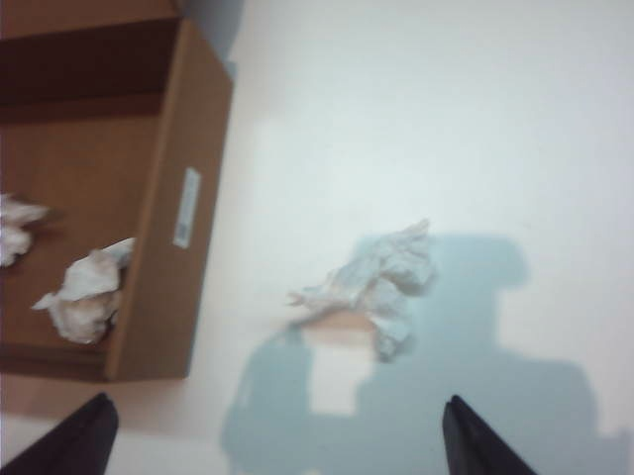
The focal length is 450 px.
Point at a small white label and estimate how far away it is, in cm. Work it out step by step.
Location: (192, 177)
Endpoints: (180, 247), (194, 169)
Size in pixels = sqrt((194 - 180)^2 + (247 - 169)^2) = 79 px
Actual size: about 4.3 cm
Depth = focal length * actual size / size in pixels = 450 * 4.3 / 79 = 24.5 cm
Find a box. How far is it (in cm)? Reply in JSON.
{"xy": [115, 89], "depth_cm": 30.5}
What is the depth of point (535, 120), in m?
0.234
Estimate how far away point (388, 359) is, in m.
0.223
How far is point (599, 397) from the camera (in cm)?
19.6
